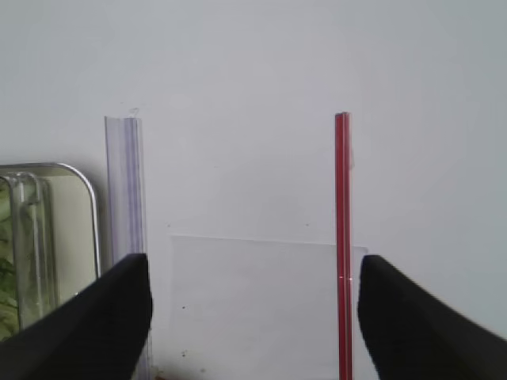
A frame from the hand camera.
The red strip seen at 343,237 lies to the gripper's right.
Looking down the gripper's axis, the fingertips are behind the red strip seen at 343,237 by 16.7 centimeters.
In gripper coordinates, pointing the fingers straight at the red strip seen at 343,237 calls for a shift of 7.0 centimeters to the right and 8.1 centimeters down.
